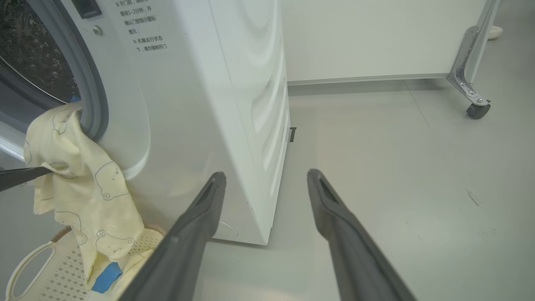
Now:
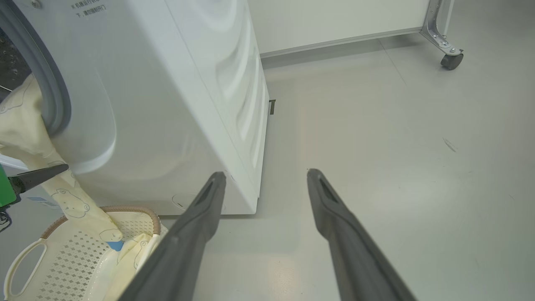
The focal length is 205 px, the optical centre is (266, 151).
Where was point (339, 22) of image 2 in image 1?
[367, 61]
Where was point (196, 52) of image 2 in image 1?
[238, 87]
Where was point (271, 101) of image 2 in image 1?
[292, 128]
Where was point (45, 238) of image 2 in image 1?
[55, 241]
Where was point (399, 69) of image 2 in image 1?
[423, 112]
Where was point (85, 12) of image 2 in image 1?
[145, 48]
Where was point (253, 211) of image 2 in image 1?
[265, 242]
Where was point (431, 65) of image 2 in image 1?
[456, 112]
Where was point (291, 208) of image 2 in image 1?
[303, 244]
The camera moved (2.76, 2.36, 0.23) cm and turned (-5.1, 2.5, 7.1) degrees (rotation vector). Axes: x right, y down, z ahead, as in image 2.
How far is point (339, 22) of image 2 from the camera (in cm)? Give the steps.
In image 1: (367, 61)
Lens distortion: small
Without the rotation = (367, 61) rotated by (5.1, -2.5, -7.1) degrees = (347, 29)
Shift in x = 347 − 339 = 8 px, too small to triangulate
Depth by eye ≈ 68.0 cm
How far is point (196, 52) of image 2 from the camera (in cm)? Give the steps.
In image 1: (238, 87)
Lens distortion: small
Without the rotation = (238, 87) rotated by (5.1, -2.5, -7.1) degrees = (219, 71)
Shift in x = 219 − 196 = 23 px
Pixels from centre = 219 − 266 = -47 px
Depth = (focal length × move right − pixels from centre × move ahead) ÷ shift = (205 × 2.76 − (-47) × 0.23) ÷ 23 = (565.8 − (-10.81)) ÷ 23 = 576.61 ÷ 23 = 25.1 cm
